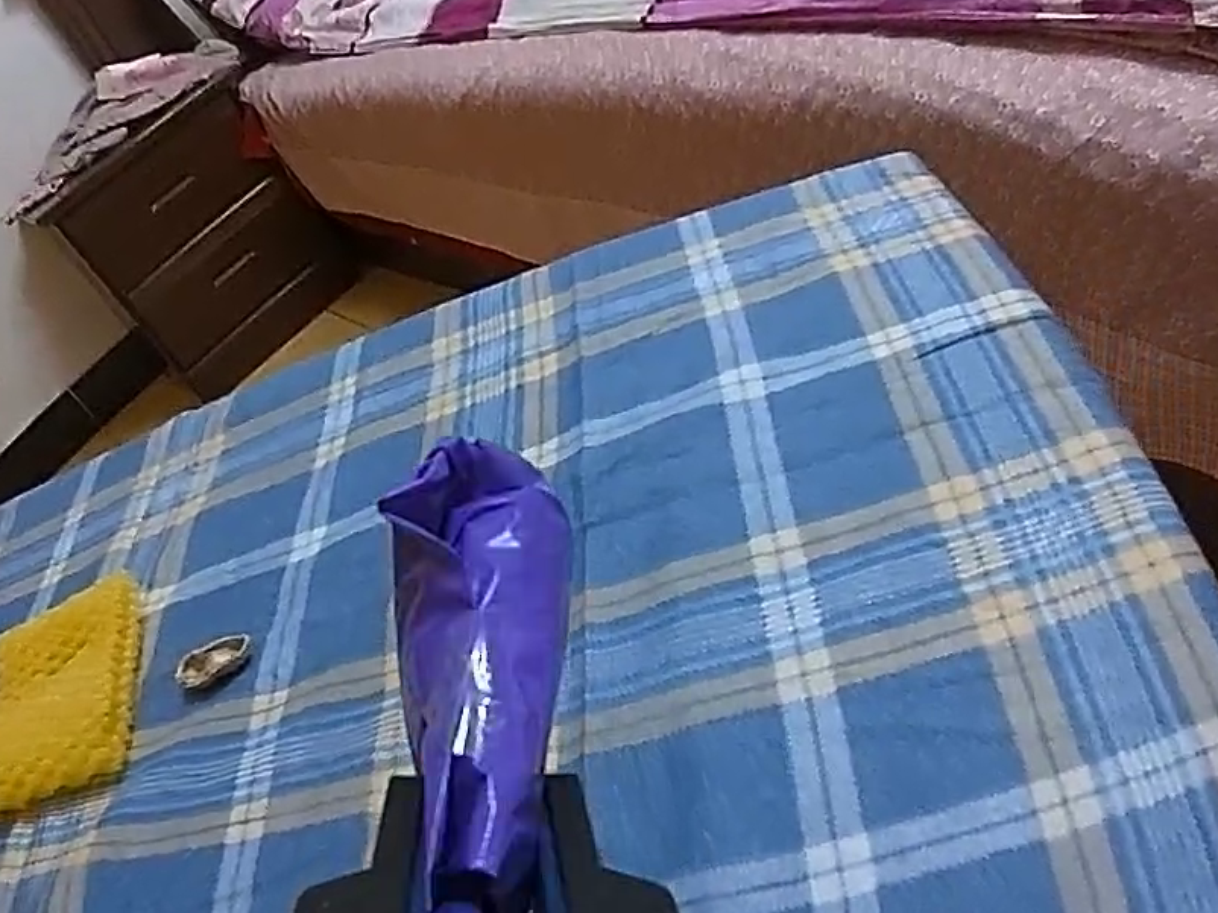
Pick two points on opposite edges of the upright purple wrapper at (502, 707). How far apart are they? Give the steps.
Actual size ≈ 2.1 cm
Opposite edges: (404, 718), (556, 702)
Size in pixels = sqrt((556 - 404)^2 + (718 - 702)^2) = 153 px
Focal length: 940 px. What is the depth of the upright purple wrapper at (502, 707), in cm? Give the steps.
Distance from the camera = focal length * actual size / size in pixels = 940 * 2.1 / 153 = 12.9 cm
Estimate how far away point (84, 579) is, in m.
0.378
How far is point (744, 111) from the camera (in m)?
0.685
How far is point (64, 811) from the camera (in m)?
0.287
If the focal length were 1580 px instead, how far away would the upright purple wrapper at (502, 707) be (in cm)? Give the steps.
Distance from the camera = focal length * actual size / size in pixels = 1580 * 2.1 / 153 = 21.7 cm
